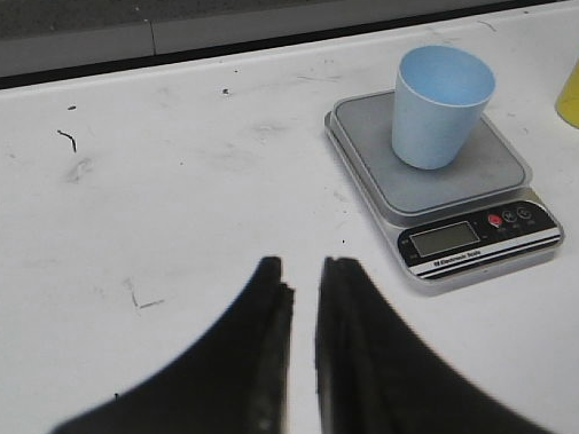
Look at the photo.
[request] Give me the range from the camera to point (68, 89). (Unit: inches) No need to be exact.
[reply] 22 in
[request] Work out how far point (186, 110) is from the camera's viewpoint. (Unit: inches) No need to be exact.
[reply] 22 in
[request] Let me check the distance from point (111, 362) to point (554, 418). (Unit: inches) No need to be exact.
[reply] 12 in
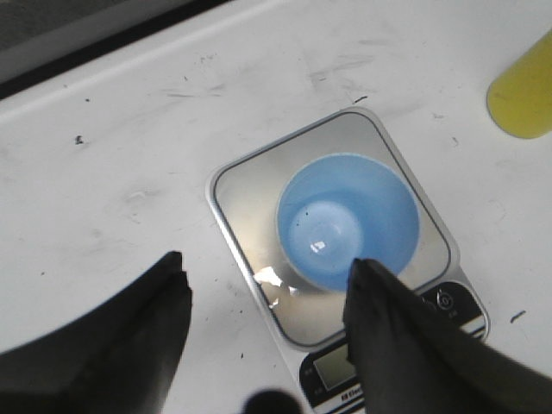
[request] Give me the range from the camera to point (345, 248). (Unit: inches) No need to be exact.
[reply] 11 in
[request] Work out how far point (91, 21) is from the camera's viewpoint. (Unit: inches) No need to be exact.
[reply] 13 in
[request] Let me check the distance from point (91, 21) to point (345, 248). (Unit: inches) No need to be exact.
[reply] 10 in
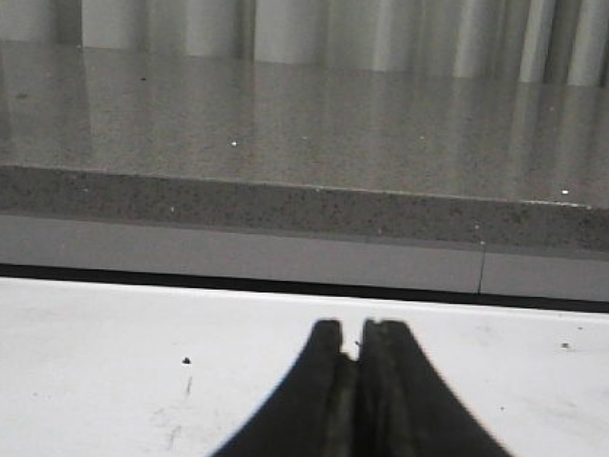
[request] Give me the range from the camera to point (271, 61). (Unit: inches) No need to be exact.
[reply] 43 in
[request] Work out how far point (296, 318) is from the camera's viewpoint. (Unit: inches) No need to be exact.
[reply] 22 in
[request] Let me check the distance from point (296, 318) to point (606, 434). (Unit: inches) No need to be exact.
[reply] 9 in
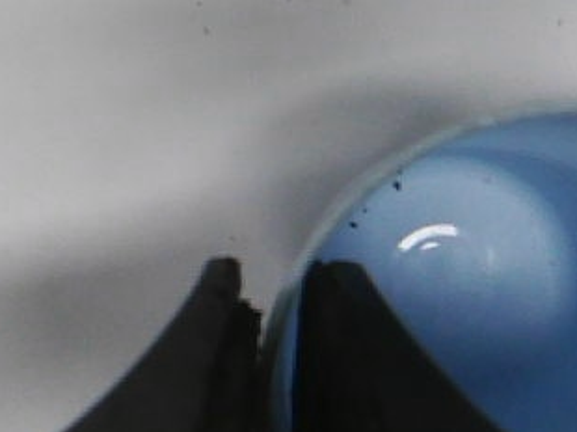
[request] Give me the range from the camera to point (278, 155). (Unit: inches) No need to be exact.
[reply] 7 in
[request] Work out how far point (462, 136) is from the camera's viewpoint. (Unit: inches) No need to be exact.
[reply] 7 in
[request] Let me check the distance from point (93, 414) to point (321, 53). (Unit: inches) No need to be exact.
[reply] 5 in
